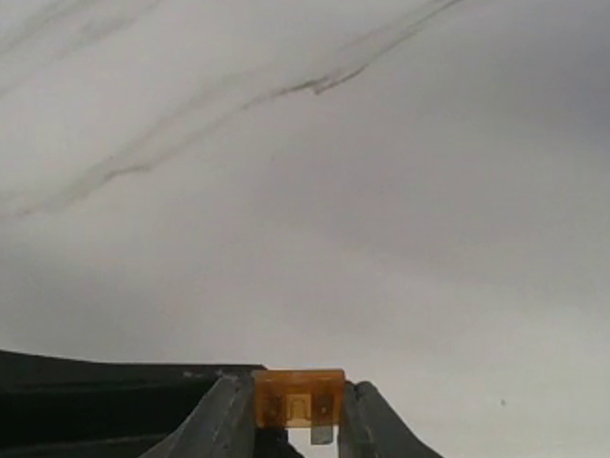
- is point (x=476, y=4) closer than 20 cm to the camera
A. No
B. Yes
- A.
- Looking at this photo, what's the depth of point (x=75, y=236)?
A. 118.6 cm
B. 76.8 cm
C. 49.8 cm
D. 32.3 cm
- C.
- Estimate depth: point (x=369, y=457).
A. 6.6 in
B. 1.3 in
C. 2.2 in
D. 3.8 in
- D.
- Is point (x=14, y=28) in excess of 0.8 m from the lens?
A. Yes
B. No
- B.
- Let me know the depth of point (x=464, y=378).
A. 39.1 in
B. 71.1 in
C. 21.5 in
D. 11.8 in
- D.
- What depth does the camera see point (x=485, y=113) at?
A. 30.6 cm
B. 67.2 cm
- A.
